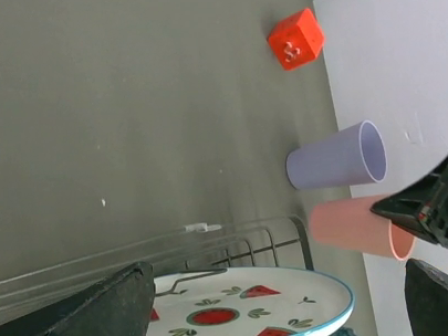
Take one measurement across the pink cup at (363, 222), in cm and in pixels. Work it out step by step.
Actual span ~ 7.4 cm
Opposite edges: (358, 250), (369, 197)
Apparent span = sqrt((369 - 358)**2 + (250 - 197)**2) = 54 px
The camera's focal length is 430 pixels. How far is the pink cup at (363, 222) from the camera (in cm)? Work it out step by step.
Depth = focal length * actual span / apparent span = 430 * 7.4 / 54 = 58.9 cm
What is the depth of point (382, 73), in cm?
79.7
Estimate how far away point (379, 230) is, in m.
0.54
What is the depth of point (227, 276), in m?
0.42
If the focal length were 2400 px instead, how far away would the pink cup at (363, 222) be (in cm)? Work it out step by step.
Depth = focal length * actual span / apparent span = 2400 * 7.4 / 54 = 328.9 cm
